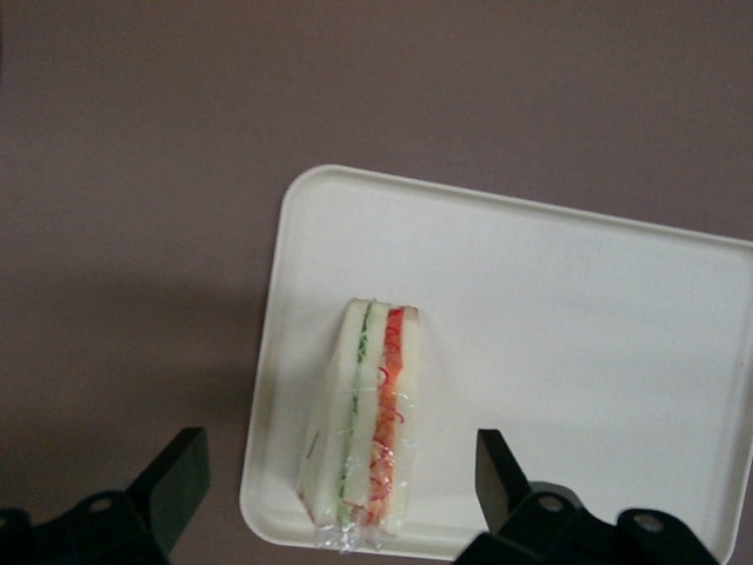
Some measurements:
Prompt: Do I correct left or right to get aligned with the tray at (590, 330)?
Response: Right.

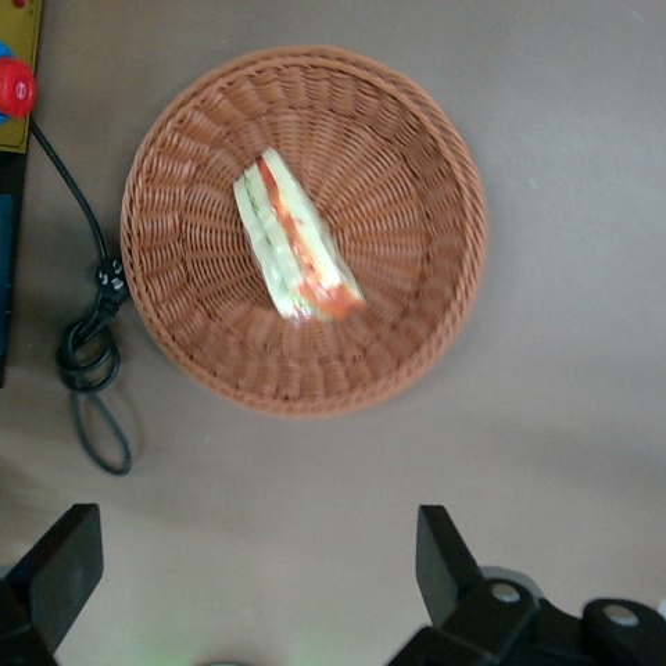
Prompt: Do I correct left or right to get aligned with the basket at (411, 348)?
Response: Right.

